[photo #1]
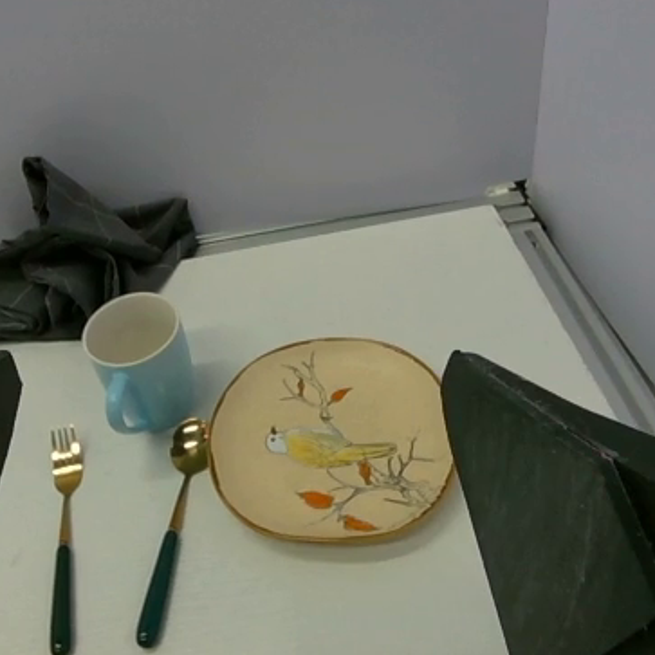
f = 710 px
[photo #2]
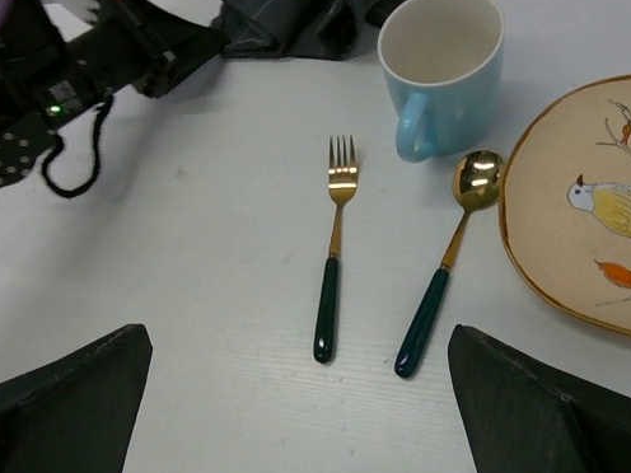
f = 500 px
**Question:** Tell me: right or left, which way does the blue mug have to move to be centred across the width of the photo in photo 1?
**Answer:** right

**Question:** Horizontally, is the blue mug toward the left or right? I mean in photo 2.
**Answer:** right

